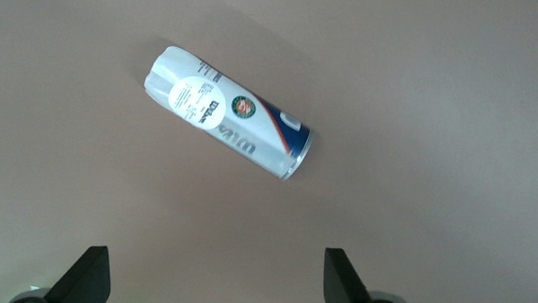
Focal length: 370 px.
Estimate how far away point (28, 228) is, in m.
0.581
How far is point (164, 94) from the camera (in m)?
0.439
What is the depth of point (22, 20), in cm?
49.0
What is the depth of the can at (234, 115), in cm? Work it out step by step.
True size ~ 21.2 cm
Endpoints: (153, 65), (303, 158)
Apparent size = sqrt((303 - 153)**2 + (158 - 65)**2) = 176 px
Depth = focal length * true size / apparent size = 370 * 21.2 / 176 = 44.6 cm
